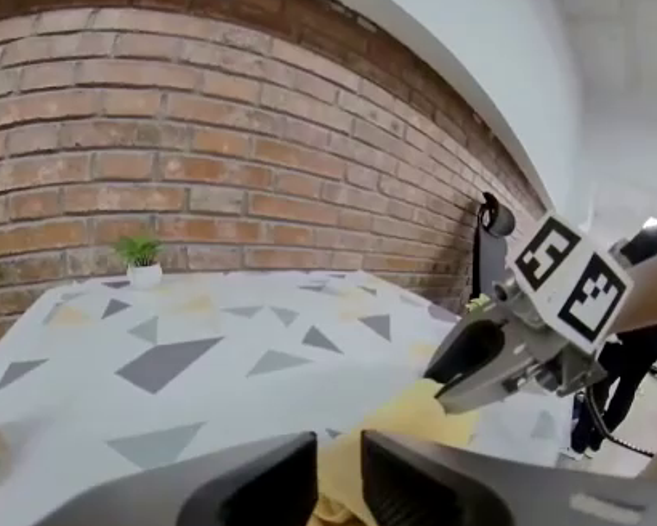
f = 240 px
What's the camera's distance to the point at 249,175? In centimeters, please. 50.3 centimeters.
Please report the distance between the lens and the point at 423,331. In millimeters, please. 386 millimeters.
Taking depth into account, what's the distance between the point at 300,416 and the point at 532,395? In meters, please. 0.308 meters.
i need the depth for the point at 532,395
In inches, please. 8.9 inches.
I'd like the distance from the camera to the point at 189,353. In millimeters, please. 232 millimeters.
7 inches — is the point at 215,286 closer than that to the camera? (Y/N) N.
